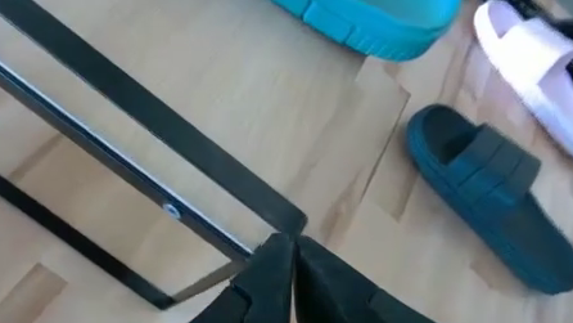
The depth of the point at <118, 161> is 14.7 cm.
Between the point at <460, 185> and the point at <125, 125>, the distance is 34.9 cm.
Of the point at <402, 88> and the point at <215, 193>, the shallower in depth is the point at <215, 193>.
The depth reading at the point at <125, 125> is 15.2 cm.
